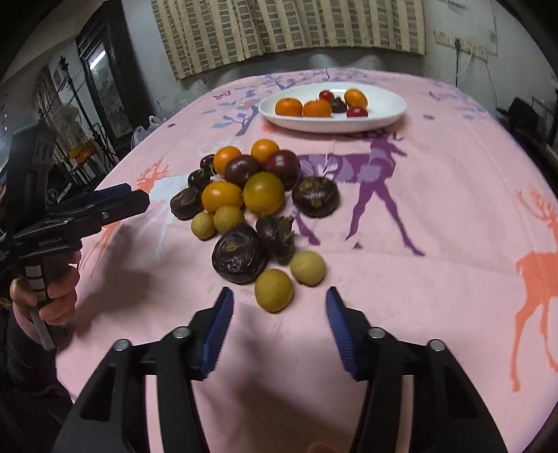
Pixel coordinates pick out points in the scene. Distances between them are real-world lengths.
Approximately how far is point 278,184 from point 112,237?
0.807 ft

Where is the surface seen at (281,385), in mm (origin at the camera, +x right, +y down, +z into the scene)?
(1, 88, 106)

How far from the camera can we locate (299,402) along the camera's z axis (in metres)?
0.097

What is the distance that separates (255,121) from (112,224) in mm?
297

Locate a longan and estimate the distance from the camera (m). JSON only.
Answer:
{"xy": [274, 290], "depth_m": 0.130}

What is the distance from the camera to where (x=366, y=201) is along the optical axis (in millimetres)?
183

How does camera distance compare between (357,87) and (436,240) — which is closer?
(436,240)

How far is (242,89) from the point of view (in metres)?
0.543

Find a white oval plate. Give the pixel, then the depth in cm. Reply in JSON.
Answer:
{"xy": [390, 115], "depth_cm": 22.2}

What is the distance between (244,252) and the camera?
15.1cm

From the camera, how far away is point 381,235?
15.7 cm

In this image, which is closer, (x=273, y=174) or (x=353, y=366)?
(x=353, y=366)

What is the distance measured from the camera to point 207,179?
243mm

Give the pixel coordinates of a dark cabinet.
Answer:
(104, 83)

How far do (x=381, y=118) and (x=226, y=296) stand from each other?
26.5 centimetres

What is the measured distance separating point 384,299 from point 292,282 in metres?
0.063

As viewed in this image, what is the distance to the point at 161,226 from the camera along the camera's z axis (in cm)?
22.2

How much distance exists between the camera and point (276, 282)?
0.132 m

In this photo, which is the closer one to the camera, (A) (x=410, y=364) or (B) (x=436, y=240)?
(A) (x=410, y=364)

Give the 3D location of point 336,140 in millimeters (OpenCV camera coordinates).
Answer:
(73, -126, 256)
